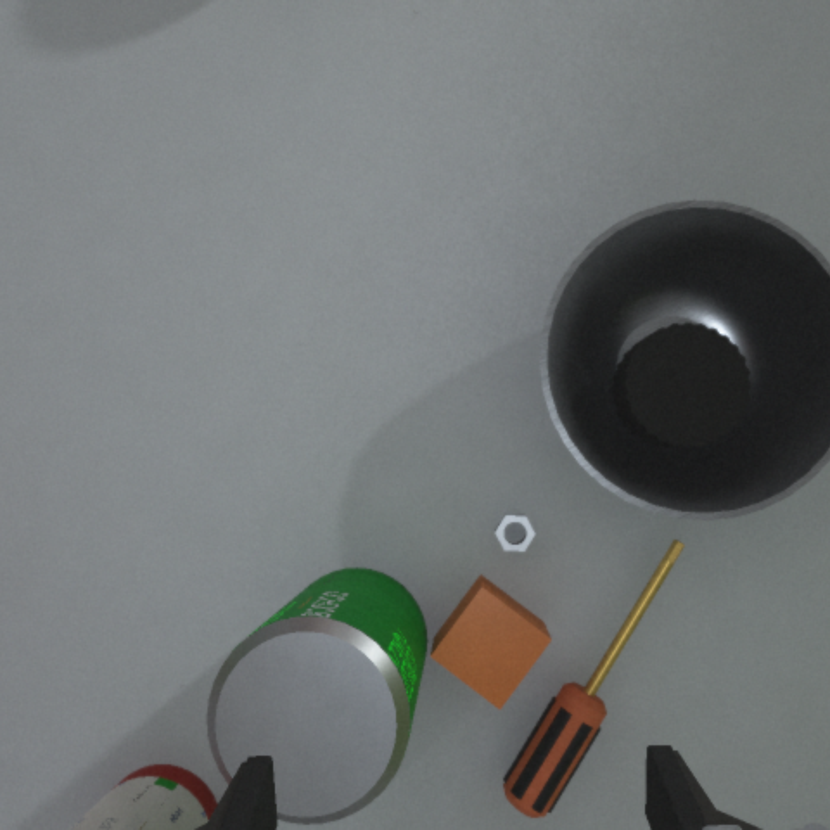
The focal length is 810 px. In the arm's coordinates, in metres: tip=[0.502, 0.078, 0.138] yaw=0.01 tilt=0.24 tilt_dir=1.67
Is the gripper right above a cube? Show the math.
Cube: pixel (490, 642)
Spot straight below the gripper: (464, 594)
Gap right in the image ≈ 0.010 m
Gap up in the image ≈ -0.014 m
Image right, in the arm's axes = (cos(yaw), sin(yaw)) = (cos(0.01), sin(0.01)) = (1.000, 0.010)
Image up, in the arm's axes = (-sin(yaw), cos(yaw)) = (-0.010, 1.000)
Move = gap right × image right + gap up × image up = 0.010 × (1.000, 0.010) + (-0.014) × (-0.010, 1.000) = (0.010, -0.014) m
New position = tip + move = (0.502, 0.078) + (0.010, -0.014) = (0.512, 0.064) m
Distance to move = √(0.010² + (-0.014)²) = 0.017 m
Lined up (within 0.02 m)? 0.017 < 0.02, so yes
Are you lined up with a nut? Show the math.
Nut: pixel (523, 542)
Spot straight below the gripper: (464, 594)
Gap right in the image ≈ 0.027 m
Gap up in the image ≈ 0.025 m
Image right, in the arm's axes = (cos(yaw), sin(yaw)) = (cos(0.01), sin(0.01)) = (1.000, 0.010)
Image up, in the arm's axes = (-sin(yaw), cos(yaw)) = (-0.010, 1.000)
Move = gap right × image right + gap up × image up = 0.027 × (1.000, 0.010) + 0.025 × (-0.010, 1.000) = (0.027, 0.025) m
New position = tip + move = (0.502, 0.078) + (0.027, 0.025) = (0.529, 0.103) m
Distance to move = √(0.027² + 0.025²) = 0.037 m
Lined up (within 0.02 m)? 0.037 ≥ 0.02, so no
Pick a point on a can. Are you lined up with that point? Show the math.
Can: pixel (324, 694)
Spot straight below the gripper: (464, 594)
Gap right in the image ≈ -0.045 m
Gap up in the image ≈ -0.010 m
Image right, in the arm's axes = (cos(yaw), sin(yaw)) = (cos(0.01), sin(0.01)) = (1.000, 0.010)
Image up, in the arm's axes = (-sin(yaw), cos(yaw)) = (-0.010, 1.000)
Move = gap right × image right + gap up × image up = -0.045 × (1.000, 0.010) + (-0.010) × (-0.010, 1.000) = (-0.045, -0.010) m
New position = tip + move = (0.502, 0.078) + (-0.045, -0.010) = (0.457, 0.068) m
Distance to move = √((-0.045)² + (-0.010)²) = 0.046 m
Lined up (within 0.02 m)? 0.046 ≥ 0.02, so no
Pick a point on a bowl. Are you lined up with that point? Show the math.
Bowl: pixel (732, 294)
Spot straight below the gripper: (464, 594)
Gap right in the image ≈ 0.126 m
Gap up in the image ≈ 0.134 m
Image right, in the arm's axes = (cos(yaw), sin(yaw)) = (cos(0.01), sin(0.01)) = (1.000, 0.010)
Image up, in the arm's axes = (-sin(yaw), cos(yaw)) = (-0.010, 1.000)
Move = gap right × image right + gap up × image up = 0.126 × (1.000, 0.010) + 0.134 × (-0.010, 1.000) = (0.125, 0.135) m
New position = tip + move = (0.502, 0.078) + (0.125, 0.135) = (0.627, 0.213) m
Distance to move = √(0.125² + 0.135²) = 0.184 m
Lined up (within 0.02 m)? 0.184 ≥ 0.02, so no
